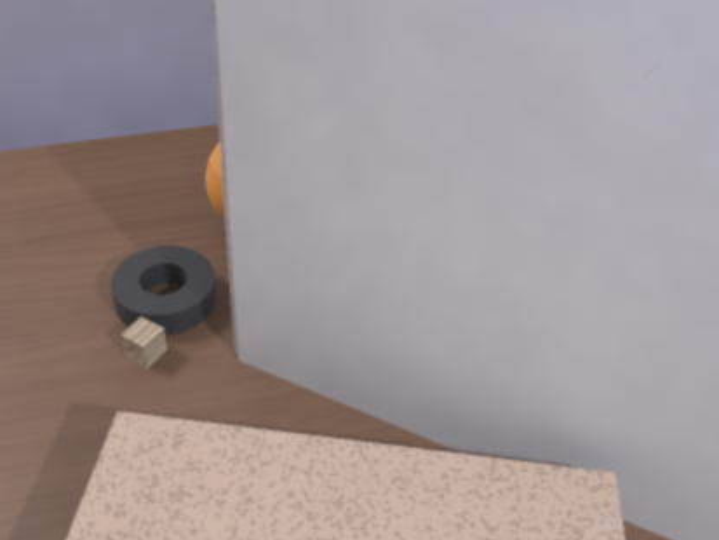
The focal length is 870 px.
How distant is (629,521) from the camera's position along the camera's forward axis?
1.558ft

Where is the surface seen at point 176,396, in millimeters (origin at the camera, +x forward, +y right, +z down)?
(523, -111, 77)

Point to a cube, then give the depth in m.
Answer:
(143, 342), 0.529 m

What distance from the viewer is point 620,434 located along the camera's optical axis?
0.439 meters

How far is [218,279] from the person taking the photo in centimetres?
60.2

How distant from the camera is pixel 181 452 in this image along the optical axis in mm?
432

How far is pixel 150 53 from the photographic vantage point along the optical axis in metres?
0.895

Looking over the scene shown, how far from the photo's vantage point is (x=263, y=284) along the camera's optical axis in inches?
19.37

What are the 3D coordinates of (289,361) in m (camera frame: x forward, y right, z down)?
(0.524, -0.042, 0.055)

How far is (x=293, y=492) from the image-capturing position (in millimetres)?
418

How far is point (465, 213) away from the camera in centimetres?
39.9
